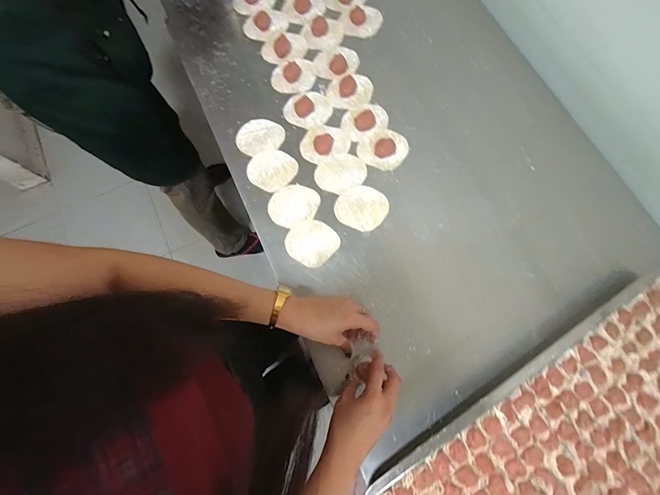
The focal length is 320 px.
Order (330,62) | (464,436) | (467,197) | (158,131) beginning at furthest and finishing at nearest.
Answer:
(158,131) > (330,62) > (467,197) > (464,436)

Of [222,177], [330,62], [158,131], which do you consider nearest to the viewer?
[330,62]

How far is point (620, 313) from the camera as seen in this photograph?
46.3 cm

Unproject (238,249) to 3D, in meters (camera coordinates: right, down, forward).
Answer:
(-0.369, 0.007, 1.287)

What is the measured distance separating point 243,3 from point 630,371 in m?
0.935

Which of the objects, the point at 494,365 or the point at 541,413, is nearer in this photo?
the point at 541,413

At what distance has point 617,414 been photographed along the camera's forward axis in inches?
16.95

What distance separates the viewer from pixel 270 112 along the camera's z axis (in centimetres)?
60.0

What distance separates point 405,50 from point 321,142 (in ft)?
0.867

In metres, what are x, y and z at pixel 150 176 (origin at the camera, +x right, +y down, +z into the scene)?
(-0.482, -0.191, 0.854)

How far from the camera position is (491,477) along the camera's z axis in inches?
16.37

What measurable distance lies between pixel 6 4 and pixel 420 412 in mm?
898

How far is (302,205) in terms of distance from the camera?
0.549 m

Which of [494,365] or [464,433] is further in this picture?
[494,365]

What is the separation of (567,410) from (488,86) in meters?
0.553

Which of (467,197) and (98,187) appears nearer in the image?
(467,197)

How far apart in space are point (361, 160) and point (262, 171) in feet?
0.587

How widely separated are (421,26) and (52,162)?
5.460ft

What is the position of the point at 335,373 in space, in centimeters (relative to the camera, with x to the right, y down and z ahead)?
(0.8, 19.4, 48.9)

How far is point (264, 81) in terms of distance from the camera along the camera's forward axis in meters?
0.635

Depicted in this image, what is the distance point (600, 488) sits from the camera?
41.1 centimetres

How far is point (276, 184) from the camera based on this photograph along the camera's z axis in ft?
1.853

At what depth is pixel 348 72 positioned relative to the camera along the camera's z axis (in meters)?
0.610
